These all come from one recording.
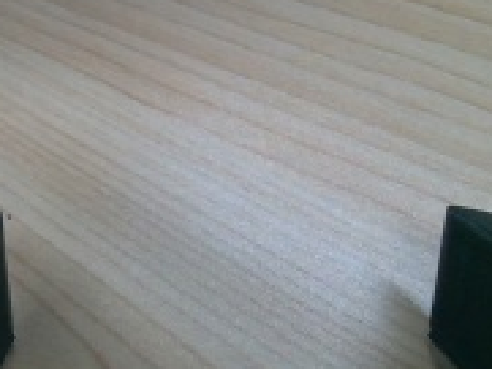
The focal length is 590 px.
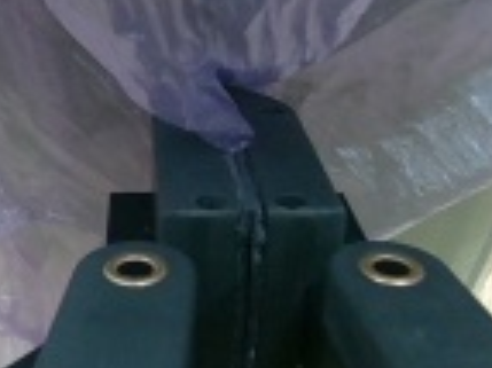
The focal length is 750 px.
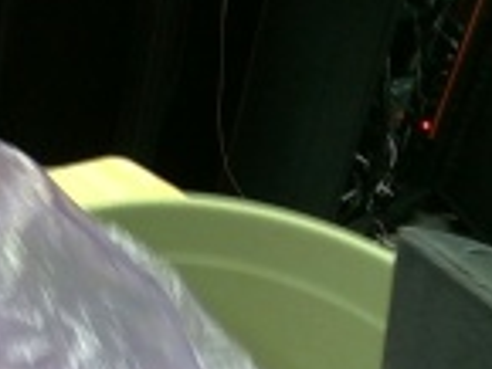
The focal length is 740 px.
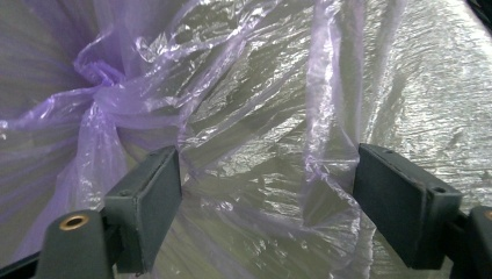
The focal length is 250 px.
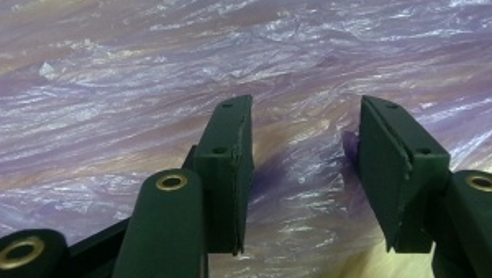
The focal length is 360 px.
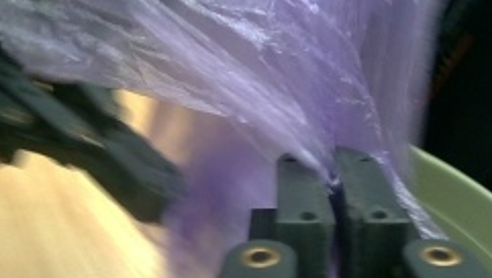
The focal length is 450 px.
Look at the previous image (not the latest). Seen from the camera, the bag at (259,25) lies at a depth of 12cm.
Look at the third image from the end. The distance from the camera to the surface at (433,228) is 6cm.
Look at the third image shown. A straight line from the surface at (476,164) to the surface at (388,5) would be 67cm long.
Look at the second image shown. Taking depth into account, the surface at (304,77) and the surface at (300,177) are 3cm apart.
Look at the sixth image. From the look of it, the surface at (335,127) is 11cm from the camera.
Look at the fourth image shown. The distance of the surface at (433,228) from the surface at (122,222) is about 8cm.
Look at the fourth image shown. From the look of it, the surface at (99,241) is 5cm from the camera.
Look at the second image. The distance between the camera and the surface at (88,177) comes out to 13cm.
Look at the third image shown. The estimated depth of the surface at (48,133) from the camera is 175cm.
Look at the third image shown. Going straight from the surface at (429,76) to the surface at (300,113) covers 58cm.
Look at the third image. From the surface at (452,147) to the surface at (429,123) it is 9cm.
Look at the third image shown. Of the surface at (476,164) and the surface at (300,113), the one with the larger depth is the surface at (476,164).
